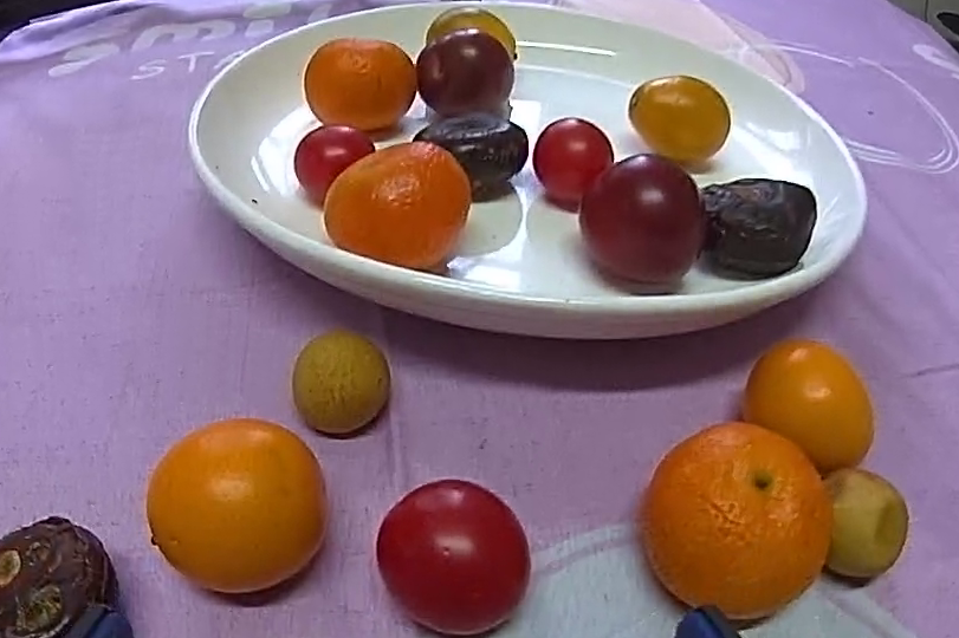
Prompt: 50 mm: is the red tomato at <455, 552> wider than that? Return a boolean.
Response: false

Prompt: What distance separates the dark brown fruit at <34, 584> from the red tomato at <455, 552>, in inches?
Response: Close to 3.5 in.

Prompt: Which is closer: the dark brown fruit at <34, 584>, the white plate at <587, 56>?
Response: I'd say the dark brown fruit.

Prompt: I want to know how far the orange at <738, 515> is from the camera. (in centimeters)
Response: Looks like 13.5 cm.

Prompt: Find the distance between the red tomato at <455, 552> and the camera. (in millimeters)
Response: The depth is 141 mm.

